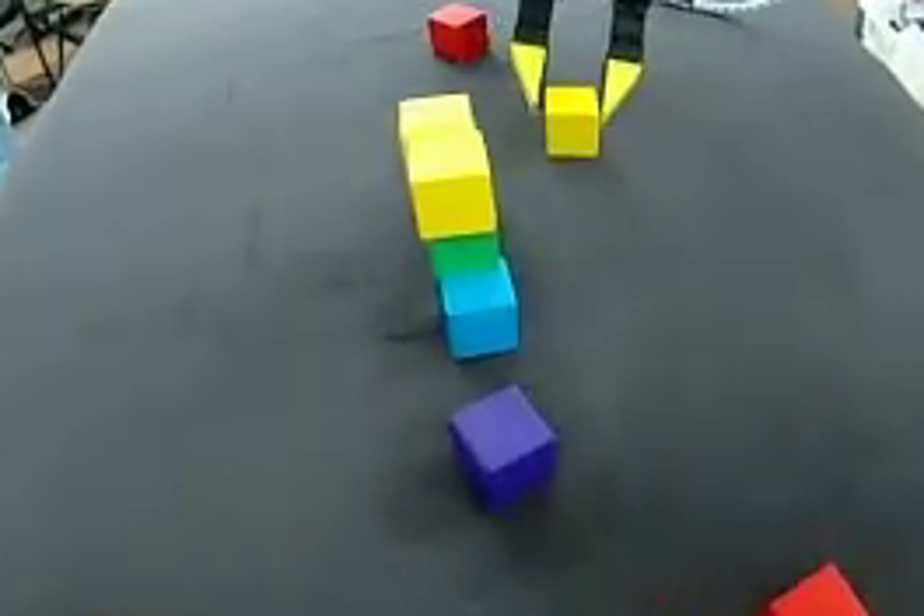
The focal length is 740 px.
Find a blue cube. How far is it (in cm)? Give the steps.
Location: (477, 299)
Opposite edges: (474, 272), (487, 355)
Apparent span = √((487 − 474)² + (355 − 272)²) = 84 px
Physical span ≈ 3.7 cm
Depth = focal length × physical span ÷ apparent span = 740 × 3.7 ÷ 84 = 32.6 cm
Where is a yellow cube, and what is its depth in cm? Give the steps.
Location: (446, 162)
Opposite edges: (443, 131), (457, 235)
Apparent span = √((457 − 443)² + (235 − 131)²) = 105 px
Physical span ≈ 4.3 cm
Depth = focal length × physical span ÷ apparent span = 740 × 4.3 ÷ 105 = 30.3 cm
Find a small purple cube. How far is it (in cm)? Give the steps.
Location: (509, 449)
Opposite edges: (486, 400), (528, 492)
Apparent span = √((528 − 486)² + (492 − 400)²) = 101 px
Physical span ≈ 3.9 cm
Depth = focal length × physical span ÷ apparent span = 740 × 3.9 ÷ 101 = 28.6 cm
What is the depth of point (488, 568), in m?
0.27
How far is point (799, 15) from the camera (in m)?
0.49
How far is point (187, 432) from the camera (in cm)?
32.9
